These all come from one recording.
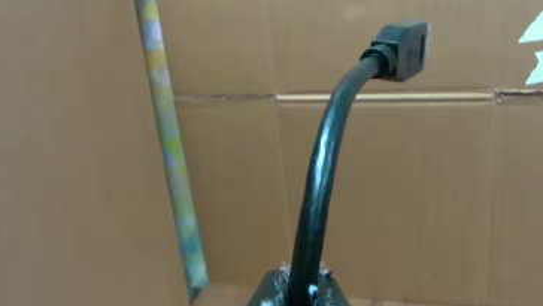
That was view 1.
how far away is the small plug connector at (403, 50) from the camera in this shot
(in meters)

around 0.146 m

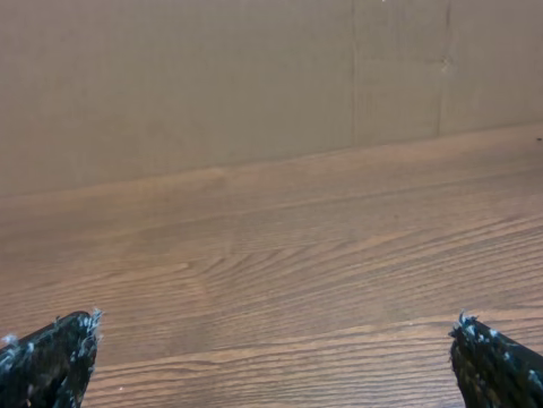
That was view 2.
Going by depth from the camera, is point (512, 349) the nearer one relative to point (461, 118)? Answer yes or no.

yes

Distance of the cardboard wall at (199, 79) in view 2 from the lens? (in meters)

around 0.560 m

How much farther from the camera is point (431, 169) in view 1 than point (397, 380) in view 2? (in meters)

0.608 m

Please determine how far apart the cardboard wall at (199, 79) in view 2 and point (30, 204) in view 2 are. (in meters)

around 0.338 m

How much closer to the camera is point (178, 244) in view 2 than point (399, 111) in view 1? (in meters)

0.398 m

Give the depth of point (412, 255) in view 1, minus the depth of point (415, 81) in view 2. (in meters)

0.371 m

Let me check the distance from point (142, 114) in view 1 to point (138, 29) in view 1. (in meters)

around 0.150 m

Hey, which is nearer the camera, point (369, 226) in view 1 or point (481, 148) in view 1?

point (481, 148) in view 1

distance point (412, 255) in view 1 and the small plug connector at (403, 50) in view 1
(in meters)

around 0.872 m

